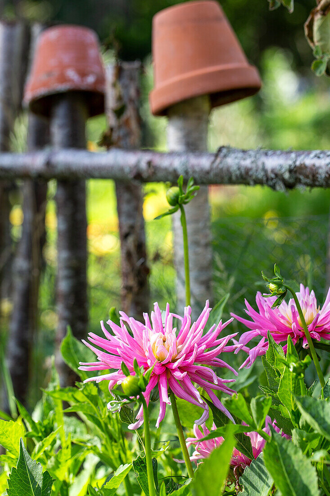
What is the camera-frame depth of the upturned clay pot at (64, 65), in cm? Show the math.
Edge pixels: (48, 29), (48, 117)
Real span parallel to the image plane ≈ 12.7 cm
Span in pixels = 117 − 29 = 88 px
Focal length ≈ 1180 px
Depth = focal length × real span ÷ span in pixels = 1180 × 12.7 ÷ 88 = 170.3 cm
